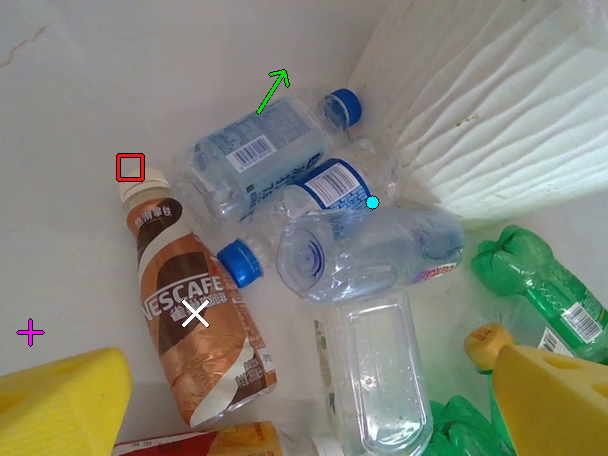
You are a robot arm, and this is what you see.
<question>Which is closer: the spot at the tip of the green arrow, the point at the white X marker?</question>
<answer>point at the white X marker</answer>
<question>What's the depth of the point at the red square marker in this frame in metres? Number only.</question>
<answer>0.279</answer>
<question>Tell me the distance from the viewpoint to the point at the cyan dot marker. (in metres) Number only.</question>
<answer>0.276</answer>
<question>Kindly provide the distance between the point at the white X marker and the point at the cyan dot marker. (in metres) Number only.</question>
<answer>0.147</answer>
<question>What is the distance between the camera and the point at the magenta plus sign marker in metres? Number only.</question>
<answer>0.228</answer>
